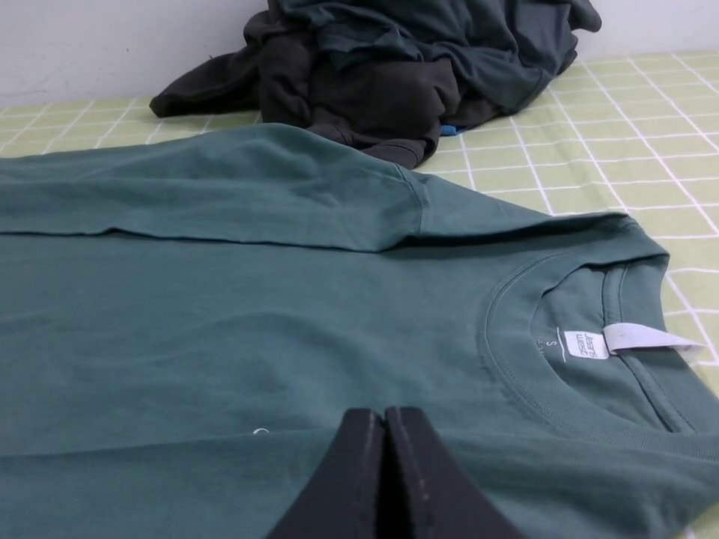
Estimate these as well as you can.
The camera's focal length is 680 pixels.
Prompt: Is the separation between the spot at pixel [580, 200] and the camera under 40 inches? (yes/no)
Response: Yes

Prompt: Compute the norm of the vector from the spot at pixel [103, 354] to the spot at pixel [298, 75]. I need it in inches.
Response: ~12.1 inches

Prompt: From the camera, how far is the spot at pixel [392, 451]? I need it in inches.
Response: 3.8 inches.

Prompt: Find how much deeper the spot at pixel [298, 75] is than the spot at pixel [103, 354] in this image. I need it in inches.
Response: 8.0 inches.

Prompt: I'd like to know the distance between the neck label at [617, 340] and the spot at pixel [14, 305]. I need it in inches.
Response: It's about 14.2 inches.

Prompt: the depth at the neck label at [617, 340]? I need it in inches.
Response: It's 13.8 inches away.

Prompt: Which one's further back, the spot at pixel [19, 469] or the spot at pixel [14, 305]?
Response: The spot at pixel [14, 305] sits farther back.

Prompt: How far into the scene is the spot at pixel [632, 157], counting from the camera? I need it in inches.
Response: Looks like 21.2 inches.

